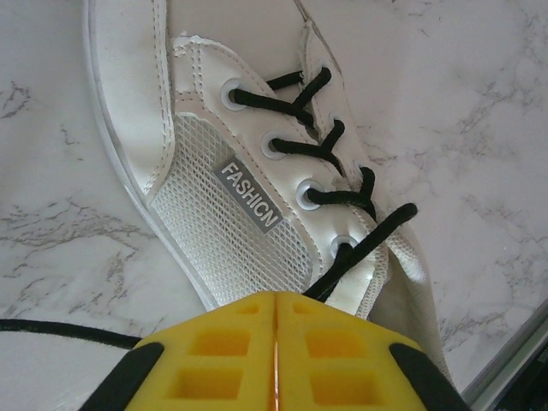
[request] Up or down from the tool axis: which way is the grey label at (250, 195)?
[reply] up
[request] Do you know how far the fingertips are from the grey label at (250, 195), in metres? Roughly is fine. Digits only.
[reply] 0.04
